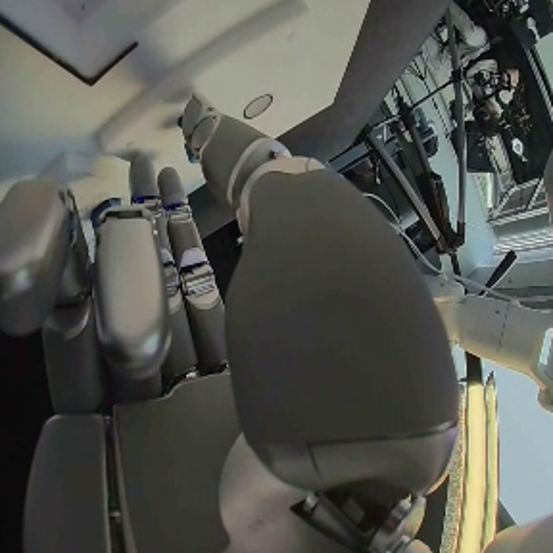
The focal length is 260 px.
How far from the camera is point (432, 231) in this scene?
0.622m

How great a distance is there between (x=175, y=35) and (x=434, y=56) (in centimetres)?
293.8

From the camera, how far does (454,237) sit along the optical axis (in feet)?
2.083

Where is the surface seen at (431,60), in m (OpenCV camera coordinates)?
(1.628, -1.634, 1.970)

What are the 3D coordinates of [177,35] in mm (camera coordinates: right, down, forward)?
(-36, -72, 74)

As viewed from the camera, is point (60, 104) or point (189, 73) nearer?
point (60, 104)

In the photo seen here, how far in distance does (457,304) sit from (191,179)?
1.622ft

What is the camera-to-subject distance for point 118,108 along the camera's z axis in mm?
90

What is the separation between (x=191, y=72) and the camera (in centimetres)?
9.2

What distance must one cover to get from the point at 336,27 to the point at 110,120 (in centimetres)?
13.4

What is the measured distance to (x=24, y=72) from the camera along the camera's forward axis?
4.4 cm

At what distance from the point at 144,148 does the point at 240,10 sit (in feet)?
0.267

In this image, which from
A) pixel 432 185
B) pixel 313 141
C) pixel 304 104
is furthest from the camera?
pixel 432 185

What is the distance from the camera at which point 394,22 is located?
0.151 meters

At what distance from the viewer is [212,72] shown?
0.319 ft

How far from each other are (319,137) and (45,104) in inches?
14.10

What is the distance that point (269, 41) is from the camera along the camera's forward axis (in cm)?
9.9

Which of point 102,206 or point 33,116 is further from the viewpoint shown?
point 102,206

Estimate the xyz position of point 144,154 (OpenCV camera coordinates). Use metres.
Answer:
(-0.075, -0.054, 0.127)

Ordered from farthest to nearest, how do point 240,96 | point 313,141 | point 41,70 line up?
point 313,141 > point 240,96 > point 41,70

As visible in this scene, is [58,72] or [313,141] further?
[313,141]

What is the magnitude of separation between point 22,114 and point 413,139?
30.68 inches

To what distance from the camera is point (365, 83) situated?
0.814 ft
